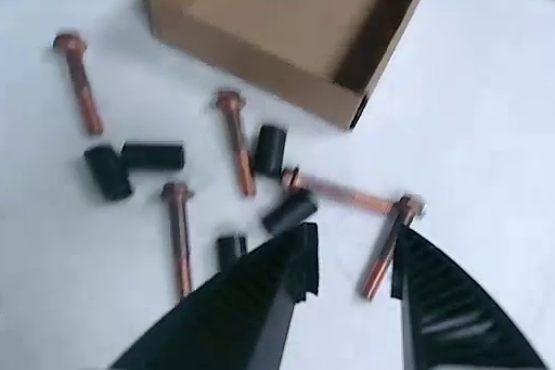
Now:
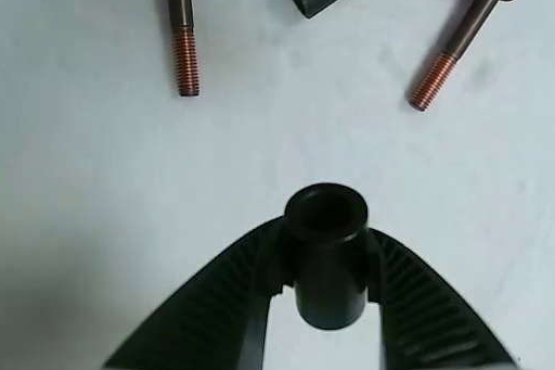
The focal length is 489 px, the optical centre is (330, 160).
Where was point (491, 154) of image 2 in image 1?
hidden
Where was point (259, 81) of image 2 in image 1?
hidden
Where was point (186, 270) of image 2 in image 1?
out of view
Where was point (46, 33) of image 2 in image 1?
[75, 270]
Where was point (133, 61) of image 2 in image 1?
[141, 286]
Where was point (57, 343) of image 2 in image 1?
out of view
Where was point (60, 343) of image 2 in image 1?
out of view
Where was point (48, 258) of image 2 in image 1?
out of view
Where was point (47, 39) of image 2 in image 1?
[75, 275]
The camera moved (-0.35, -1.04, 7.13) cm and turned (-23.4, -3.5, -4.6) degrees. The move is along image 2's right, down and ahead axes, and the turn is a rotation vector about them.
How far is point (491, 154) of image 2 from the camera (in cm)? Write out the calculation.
Same point in image 1: hidden, so can't triangulate
Depth by eye ≈ 23.3 cm
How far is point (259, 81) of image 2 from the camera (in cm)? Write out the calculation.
Same point in image 1: hidden, so can't triangulate
Depth by eye ≈ 21.8 cm
